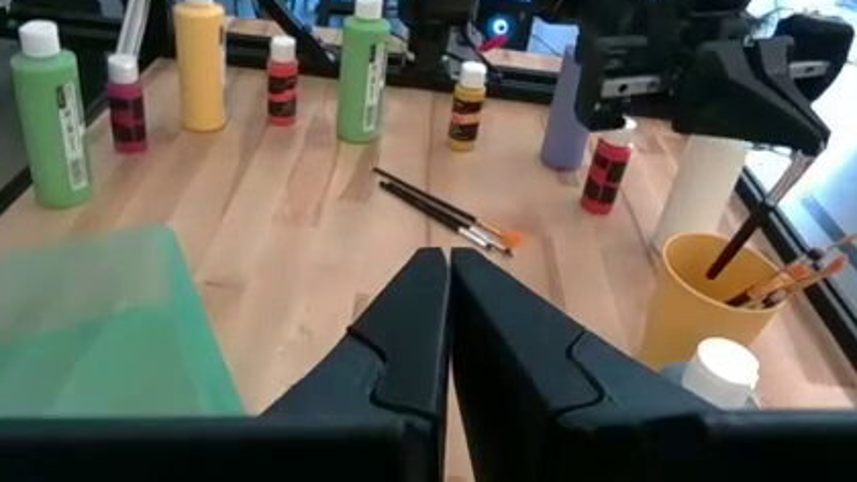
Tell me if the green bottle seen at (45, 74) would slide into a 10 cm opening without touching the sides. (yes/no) yes
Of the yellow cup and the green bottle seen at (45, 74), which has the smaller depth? the yellow cup
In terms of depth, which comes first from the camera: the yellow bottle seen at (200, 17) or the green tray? the green tray
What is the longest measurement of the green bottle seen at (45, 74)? 16.3 cm
